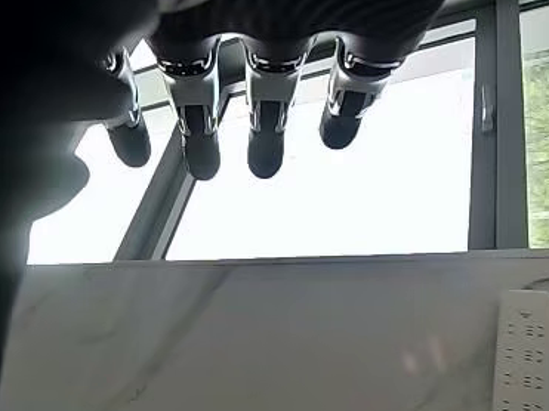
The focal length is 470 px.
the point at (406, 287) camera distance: 84.3 cm
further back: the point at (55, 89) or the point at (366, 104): the point at (366, 104)
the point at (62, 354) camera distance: 98.8 cm
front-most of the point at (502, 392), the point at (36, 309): the point at (502, 392)
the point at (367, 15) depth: 8.5 cm
